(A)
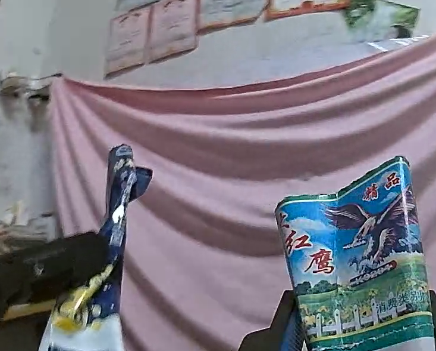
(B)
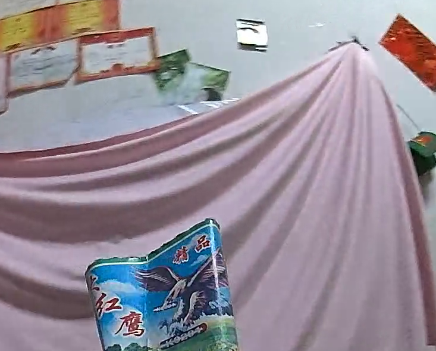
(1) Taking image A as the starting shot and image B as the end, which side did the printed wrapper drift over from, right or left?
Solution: right
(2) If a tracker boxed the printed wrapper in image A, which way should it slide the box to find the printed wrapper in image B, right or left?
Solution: left
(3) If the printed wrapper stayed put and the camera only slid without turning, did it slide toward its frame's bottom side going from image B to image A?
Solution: yes
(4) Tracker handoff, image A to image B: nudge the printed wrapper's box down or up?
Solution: down
